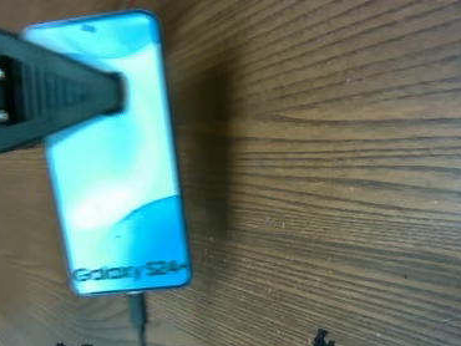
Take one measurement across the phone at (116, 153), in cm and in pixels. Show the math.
Physical size ≈ 7.5 cm
Edges: (49, 163), (174, 146)
Size in pixels = sqrt((174 - 49)^2 + (163 - 146)^2) = 126 px
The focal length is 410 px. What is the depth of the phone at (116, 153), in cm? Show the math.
Distance from the camera = focal length * physical size / size in pixels = 410 * 7.5 / 126 = 24.4 cm
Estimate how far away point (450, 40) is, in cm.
17.6
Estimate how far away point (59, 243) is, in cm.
49.0
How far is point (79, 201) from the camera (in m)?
0.240
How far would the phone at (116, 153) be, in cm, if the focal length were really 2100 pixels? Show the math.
Distance from the camera = focal length * physical size / size in pixels = 2100 * 7.5 / 126 = 125.0 cm
